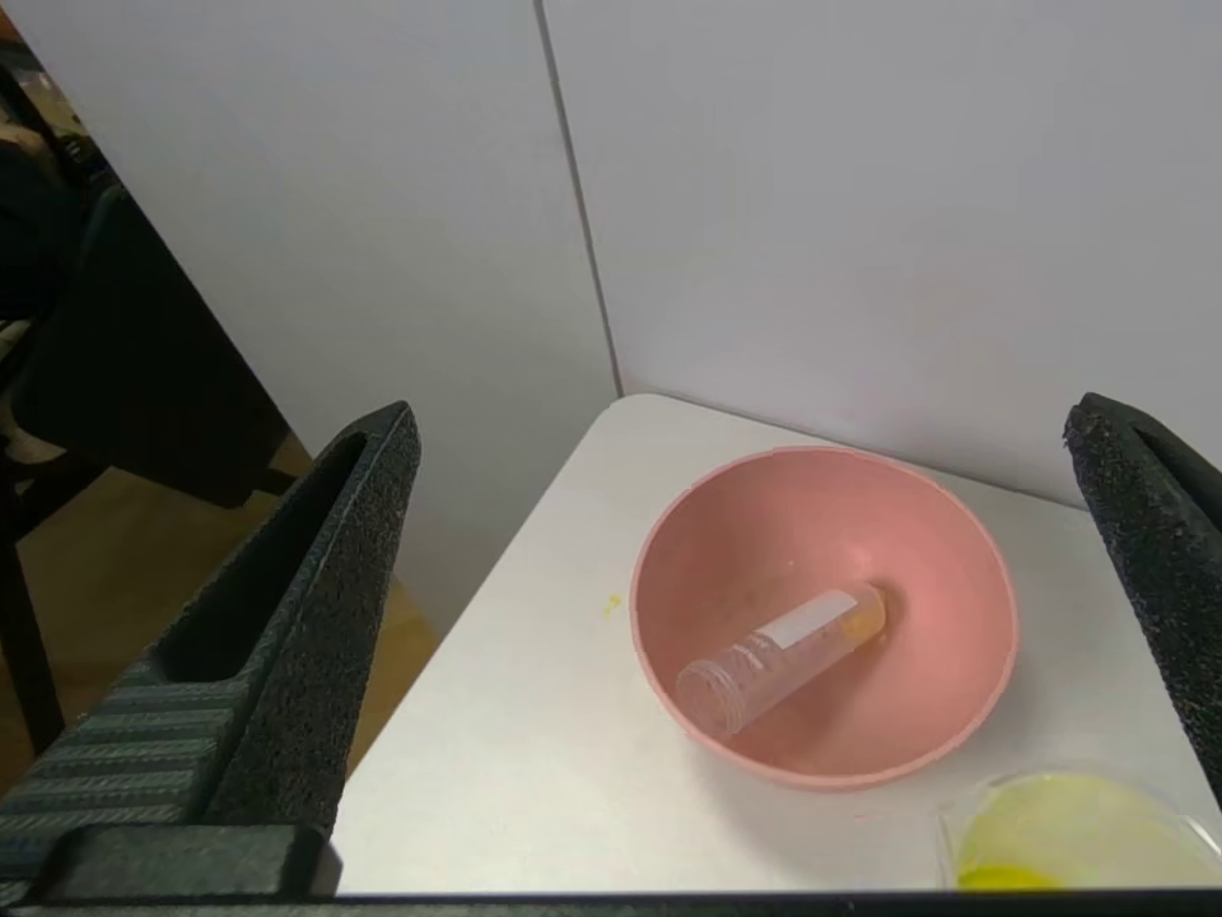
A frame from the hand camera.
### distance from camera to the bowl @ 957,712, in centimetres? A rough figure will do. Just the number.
30

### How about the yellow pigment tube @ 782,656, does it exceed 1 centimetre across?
Yes.

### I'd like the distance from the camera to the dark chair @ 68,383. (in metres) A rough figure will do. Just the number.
0.80

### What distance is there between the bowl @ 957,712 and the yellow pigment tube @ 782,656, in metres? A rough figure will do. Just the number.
0.07

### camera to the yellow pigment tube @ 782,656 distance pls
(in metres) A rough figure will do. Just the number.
0.33

